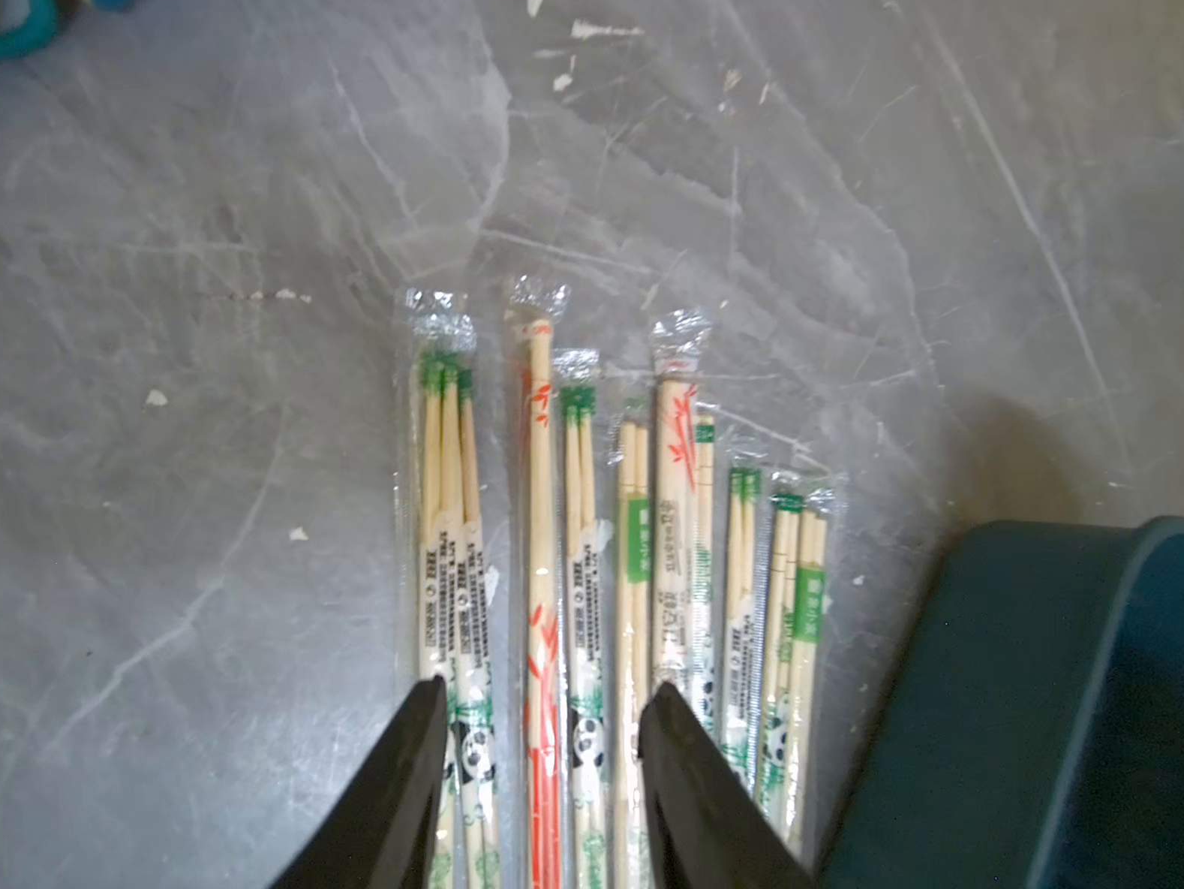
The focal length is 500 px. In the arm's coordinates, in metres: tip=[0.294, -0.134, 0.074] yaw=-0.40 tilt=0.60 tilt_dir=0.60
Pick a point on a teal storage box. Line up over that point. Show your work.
Teal storage box: at (1059, 765)
Where the gripper would land: (461, 607)
Error right in the picture ≈ 0.181 m
Error up in the picture ≈ -0.050 m
Picture right, in the arm's axes = (cos(yaw), sin(yaw)) = (cos(-0.40), sin(-0.40)) = (0.921, -0.389)
Picture up, in the arm's axes = (-sin(yaw), cos(yaw)) = (0.389, 0.921)
Move = error right × picture right + error up × picture up = 0.181 × (0.921, -0.389) + (-0.050) × (0.389, 0.921) = (0.147, -0.116) m
Target = tip + move = (0.294, -0.134) + (0.147, -0.116) = (0.441, -0.250) m
Length of the move = √(0.147² + (-0.116)²) = 0.187 m
Lined up before the move (within 0.02 m)? 0.187 ≥ 0.02, so no
